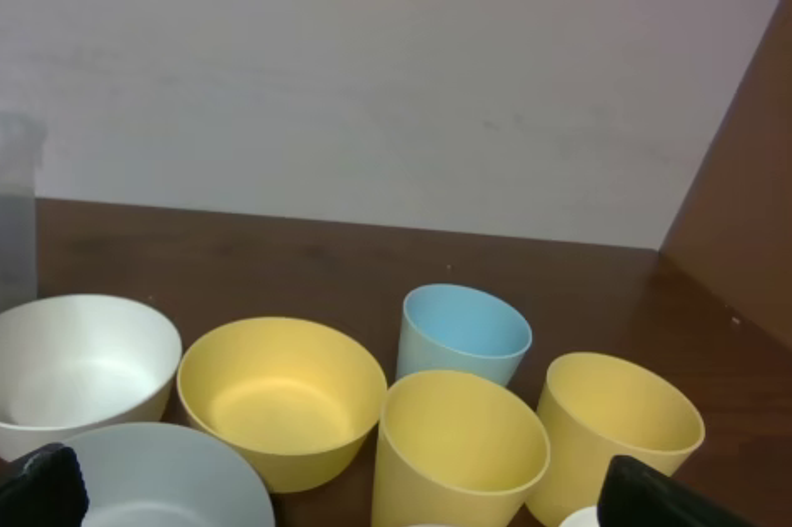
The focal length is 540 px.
### If the camera were rotated 180 degrees about its viewing axis, would the yellow cup @ (462, 452) appear to the left of the gripper?
Yes.

### After mirroring the image left-to-right, on which side of the gripper, right or left, would the blue cup @ (466, 332) sit?
Left.

### Would you agree or disagree with calling it a mistake to say the blue cup @ (466, 332) is left of the gripper from the camera's view?
Agree.

